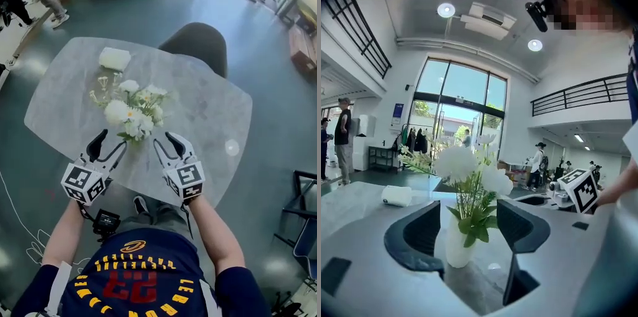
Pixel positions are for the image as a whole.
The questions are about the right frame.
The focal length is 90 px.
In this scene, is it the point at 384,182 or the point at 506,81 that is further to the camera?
the point at 506,81

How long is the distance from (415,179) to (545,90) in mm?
5097

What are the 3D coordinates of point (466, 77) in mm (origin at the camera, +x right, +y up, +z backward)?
(-358, 2769, -2523)

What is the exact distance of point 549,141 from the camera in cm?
385.1

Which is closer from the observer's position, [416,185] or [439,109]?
[416,185]

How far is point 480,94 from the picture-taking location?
2.769 m

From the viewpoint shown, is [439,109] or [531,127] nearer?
[439,109]

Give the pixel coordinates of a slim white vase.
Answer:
[458,245]

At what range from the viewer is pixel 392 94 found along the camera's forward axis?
164.1 centimetres

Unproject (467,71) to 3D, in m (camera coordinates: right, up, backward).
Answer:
(-0.333, 3.054, -2.486)

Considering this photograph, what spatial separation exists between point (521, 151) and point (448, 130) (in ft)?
8.681

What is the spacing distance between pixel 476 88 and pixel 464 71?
2.608 feet

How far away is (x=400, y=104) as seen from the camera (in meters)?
1.821

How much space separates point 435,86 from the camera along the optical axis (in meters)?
2.251

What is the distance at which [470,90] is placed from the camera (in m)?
2.644

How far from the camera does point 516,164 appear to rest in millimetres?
2832

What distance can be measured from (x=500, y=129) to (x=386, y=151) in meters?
3.578

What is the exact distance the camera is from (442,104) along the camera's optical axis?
2.476 metres
